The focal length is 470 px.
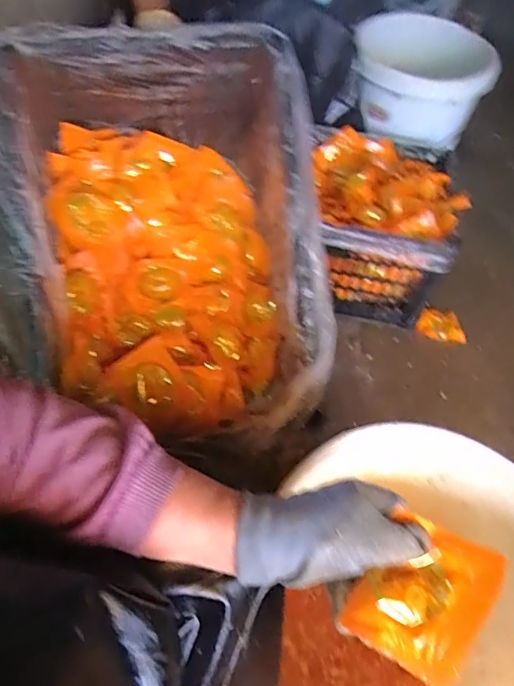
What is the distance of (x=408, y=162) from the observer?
0.998 m

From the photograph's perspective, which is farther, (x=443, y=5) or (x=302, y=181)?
(x=443, y=5)

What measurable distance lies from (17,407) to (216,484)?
0.138 metres

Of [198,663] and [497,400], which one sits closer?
[198,663]

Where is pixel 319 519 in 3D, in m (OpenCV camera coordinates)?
(0.041, 0.116, 0.305)

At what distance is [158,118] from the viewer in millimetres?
651

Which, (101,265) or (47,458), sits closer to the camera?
(47,458)

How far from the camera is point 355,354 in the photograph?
0.977m

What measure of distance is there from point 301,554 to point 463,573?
0.396ft

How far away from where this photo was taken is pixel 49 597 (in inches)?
9.19

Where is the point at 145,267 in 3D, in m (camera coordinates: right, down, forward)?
(-0.152, -0.103, 0.636)

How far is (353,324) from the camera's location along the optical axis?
1015 mm

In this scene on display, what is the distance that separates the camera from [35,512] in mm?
291

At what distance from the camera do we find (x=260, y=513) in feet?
1.009

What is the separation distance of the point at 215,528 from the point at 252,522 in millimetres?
24

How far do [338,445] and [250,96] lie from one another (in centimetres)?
45.1

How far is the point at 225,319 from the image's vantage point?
2.245ft

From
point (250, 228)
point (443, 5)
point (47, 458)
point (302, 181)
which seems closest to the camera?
point (47, 458)

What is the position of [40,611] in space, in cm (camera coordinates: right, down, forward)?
(-10.5, 13.0, 22.6)

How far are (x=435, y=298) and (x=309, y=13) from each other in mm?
674

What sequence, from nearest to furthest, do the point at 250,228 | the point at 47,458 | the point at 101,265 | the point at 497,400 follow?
the point at 47,458, the point at 101,265, the point at 250,228, the point at 497,400

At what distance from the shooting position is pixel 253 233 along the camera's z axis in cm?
67.8

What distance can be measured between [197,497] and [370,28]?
106.5cm
